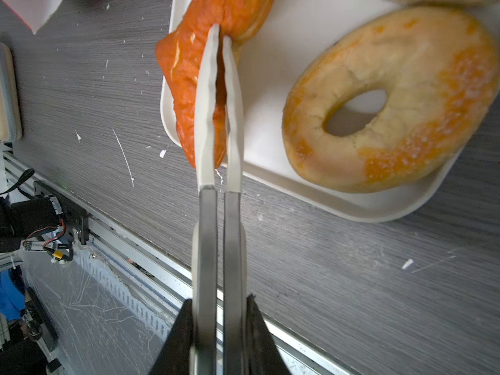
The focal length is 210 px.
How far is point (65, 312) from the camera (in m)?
0.496
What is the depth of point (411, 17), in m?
0.097
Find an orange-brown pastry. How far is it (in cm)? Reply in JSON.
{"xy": [425, 53], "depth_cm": 9.4}
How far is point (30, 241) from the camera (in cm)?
36.4
